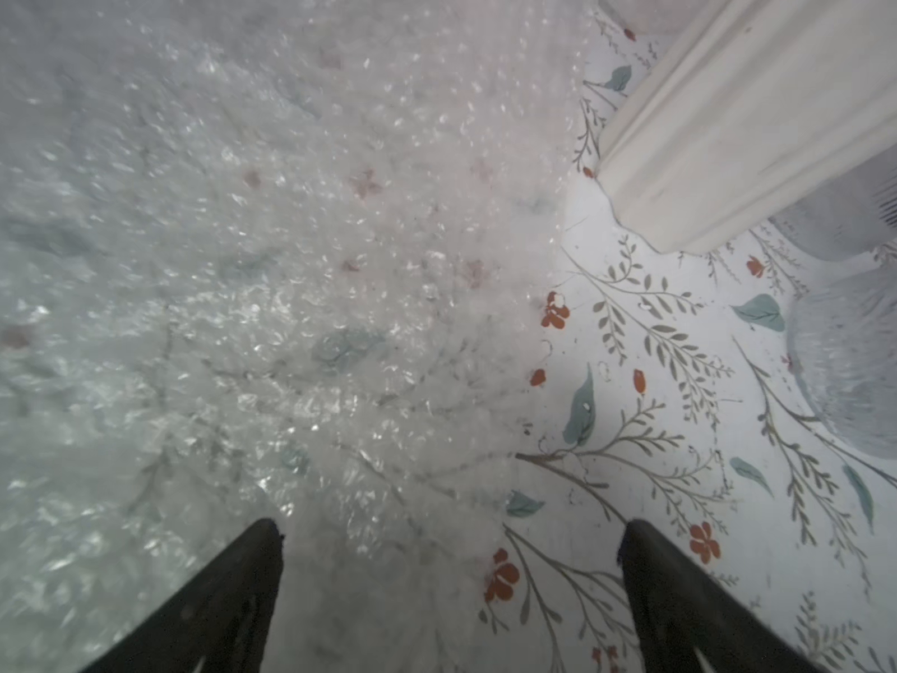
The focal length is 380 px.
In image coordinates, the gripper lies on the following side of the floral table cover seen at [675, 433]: left.
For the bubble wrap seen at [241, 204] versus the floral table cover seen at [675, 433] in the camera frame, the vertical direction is up.
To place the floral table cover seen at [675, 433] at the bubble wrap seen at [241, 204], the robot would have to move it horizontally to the left in the image.
